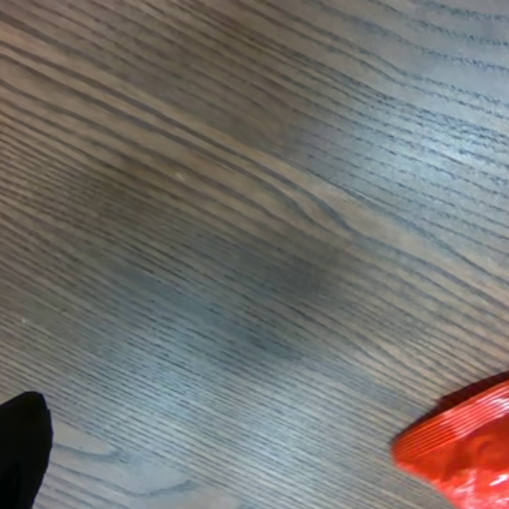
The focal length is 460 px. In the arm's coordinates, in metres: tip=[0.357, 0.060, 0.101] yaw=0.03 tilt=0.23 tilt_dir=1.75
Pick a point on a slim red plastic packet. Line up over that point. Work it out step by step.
Slim red plastic packet: at (464, 450)
Spot straight below the gripper: (292, 276)
Error right in the picture ≈ 0.083 m
Error up in the picture ≈ -0.085 m
Picture right, in the arm's axes = (cos(yaw), sin(yaw)) = (cos(0.03), sin(0.03)) = (1.000, 0.030)
Picture up, in the arm's axes = (-sin(yaw), cos(yaw)) = (-0.030, 1.000)
Move = error right · picture right + error up · picture up = 0.083 · (1.000, 0.030) + (-0.085) · (-0.030, 1.000) = (0.086, -0.083) m
Goal = tip + move = (0.357, 0.060) + (0.086, -0.083) = (0.443, -0.023) m
Length of the move = √(0.086² + (-0.083)²) = 0.120 m
Lined up to begin with (within 0.02 m)? 0.120 ≥ 0.02, so no
